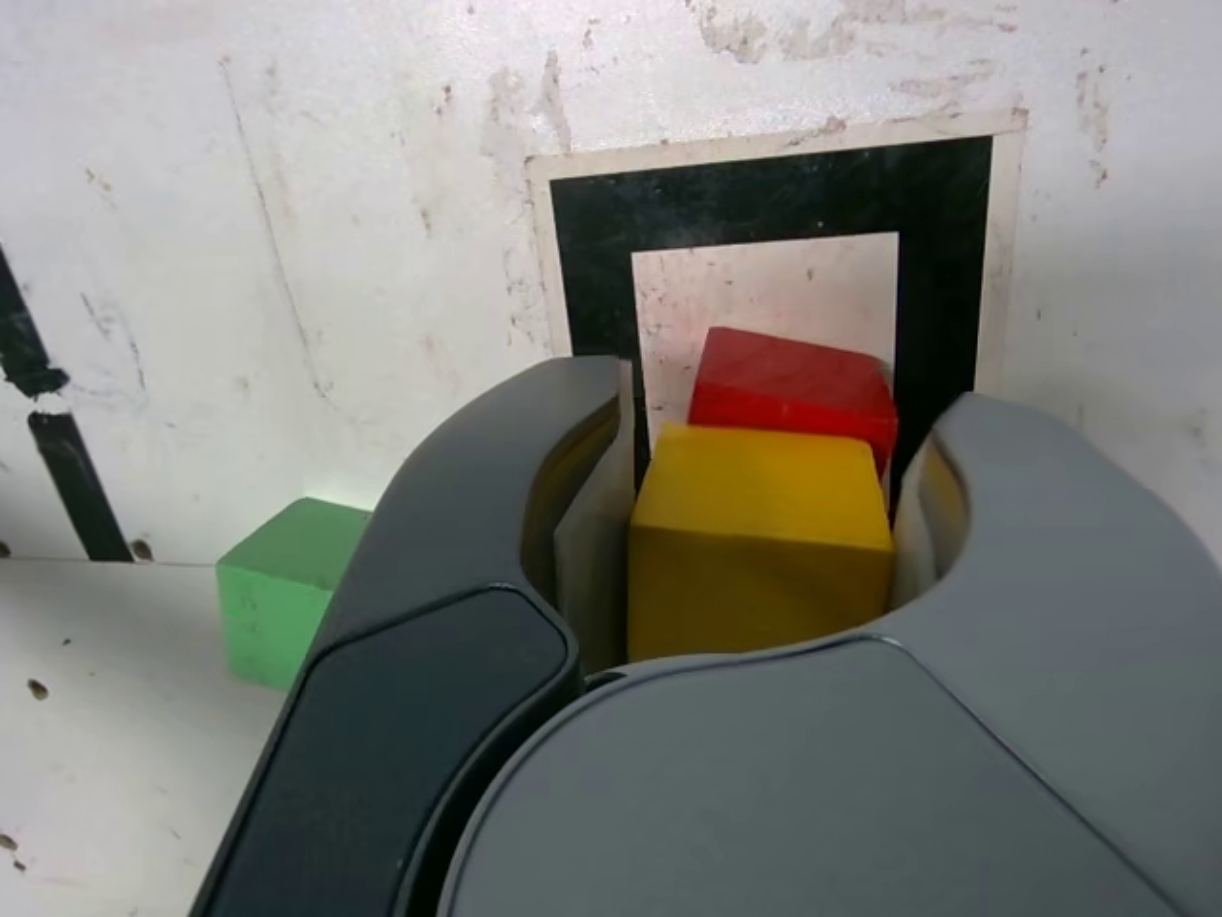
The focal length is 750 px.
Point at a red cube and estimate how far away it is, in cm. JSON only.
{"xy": [795, 386], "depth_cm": 15.0}
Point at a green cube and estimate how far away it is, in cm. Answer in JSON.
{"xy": [281, 583], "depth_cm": 19.6}
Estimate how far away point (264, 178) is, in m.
0.192
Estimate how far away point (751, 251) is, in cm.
17.3
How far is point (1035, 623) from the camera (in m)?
0.066
